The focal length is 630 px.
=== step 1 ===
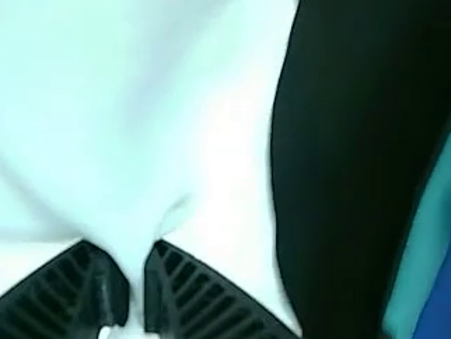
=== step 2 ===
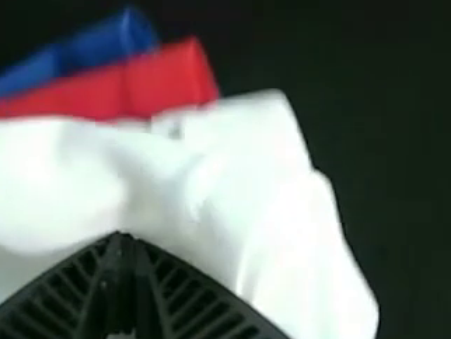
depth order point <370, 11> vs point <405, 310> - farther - Point <370, 11>
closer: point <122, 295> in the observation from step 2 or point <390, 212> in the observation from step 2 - Point <122, 295> in the observation from step 2
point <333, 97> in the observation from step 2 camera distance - 26.3 cm
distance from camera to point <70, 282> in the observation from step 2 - 11.3 cm
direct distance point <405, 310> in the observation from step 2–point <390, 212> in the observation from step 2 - 3.7 cm
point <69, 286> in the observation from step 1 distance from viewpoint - 11.0 cm
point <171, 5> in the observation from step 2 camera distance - 26.5 cm
